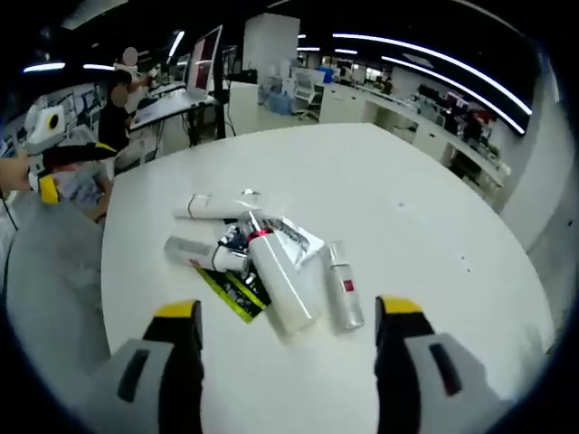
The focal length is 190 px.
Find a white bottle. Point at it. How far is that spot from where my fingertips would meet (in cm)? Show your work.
Where the fingertips would meet: pixel (303, 293), depth ≈ 12.8 cm
White bottle: pixel (290, 294), depth ≈ 18.5 cm
Forward = object depth - fingertip depth = 18.5 - 12.8 = 5.7 cm
Right of the fingertips ≈ -0.8 cm
Down from the fingertips ≈ 2.6 cm
Straight-line distance = √(forward² + right² + down²) = √(5.7² + (-0.8)² + 2.6²) = 6.3 cm
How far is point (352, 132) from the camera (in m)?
0.702
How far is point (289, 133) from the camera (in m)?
0.606
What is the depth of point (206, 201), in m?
0.288
